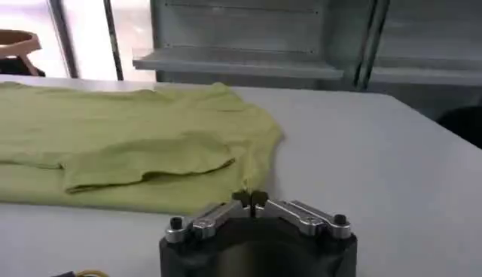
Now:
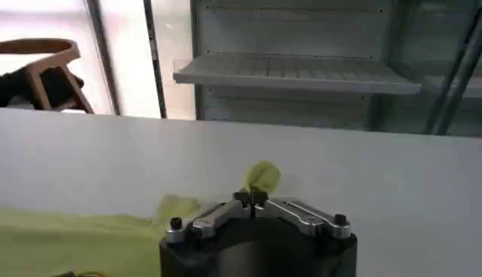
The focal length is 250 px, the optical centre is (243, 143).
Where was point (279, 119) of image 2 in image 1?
hidden
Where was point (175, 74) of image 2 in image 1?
[134, 61]
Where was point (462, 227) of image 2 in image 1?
[301, 126]
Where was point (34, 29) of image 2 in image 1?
out of view
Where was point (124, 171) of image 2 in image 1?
[82, 105]
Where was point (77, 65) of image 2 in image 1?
[38, 57]
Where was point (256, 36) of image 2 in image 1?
[211, 31]
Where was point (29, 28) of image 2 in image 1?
out of view
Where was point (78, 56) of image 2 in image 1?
[39, 47]
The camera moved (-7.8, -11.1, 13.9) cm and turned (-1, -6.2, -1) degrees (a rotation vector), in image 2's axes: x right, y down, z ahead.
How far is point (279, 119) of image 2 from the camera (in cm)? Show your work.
Match in image 1: hidden, so can't triangulate
Estimated depth: about 133.9 cm
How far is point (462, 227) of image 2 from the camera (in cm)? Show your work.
Match in image 1: (301, 126)
Lens distortion: small
Without the rotation = (301, 126) rotated by (1, 6.2, 1) degrees = (331, 122)
Disparity in x = 331 - 462 = -131 px
Pixels from centre = 331 - 243 = 88 px
Depth = (focal length * move right - pixels from centre * move ahead) / disparity = (250 * (-7.8) - 88 * 13.9) / (-131) = (-1950 - 1223.2) / (-131) = -3173.2 / (-131) = 24.2 cm
